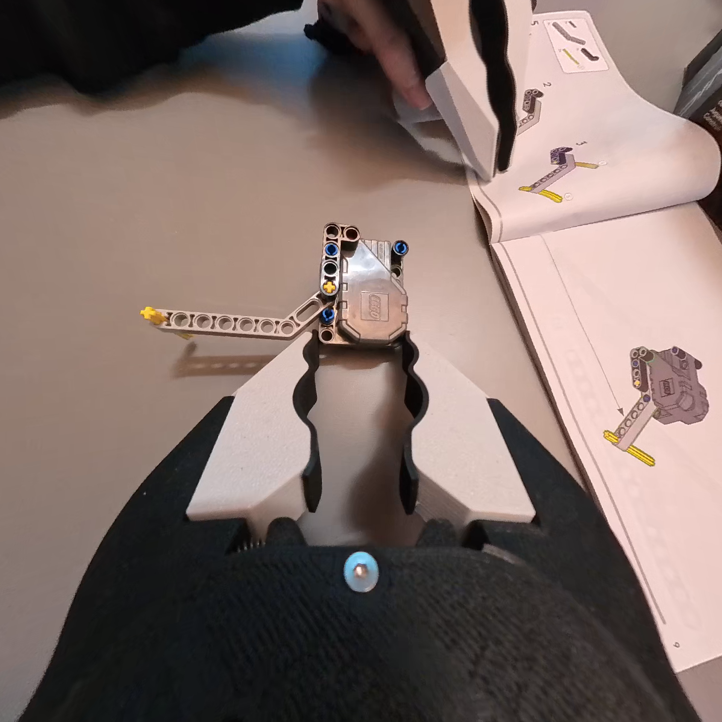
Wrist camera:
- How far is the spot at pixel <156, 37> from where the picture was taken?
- About 0.188 m
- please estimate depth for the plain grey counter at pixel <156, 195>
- About 0.178 m
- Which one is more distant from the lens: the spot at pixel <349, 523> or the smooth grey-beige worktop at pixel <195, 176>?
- The smooth grey-beige worktop at pixel <195, 176>
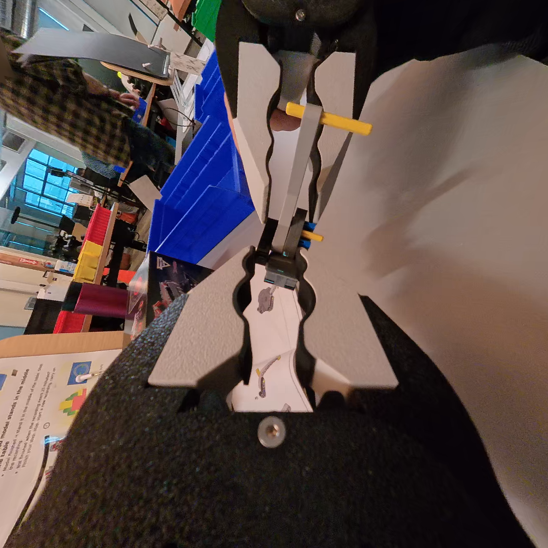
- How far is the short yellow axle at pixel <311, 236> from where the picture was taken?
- About 0.153 m
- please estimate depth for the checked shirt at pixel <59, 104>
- About 1.251 m
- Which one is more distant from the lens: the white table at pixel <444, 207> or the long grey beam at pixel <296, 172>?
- The white table
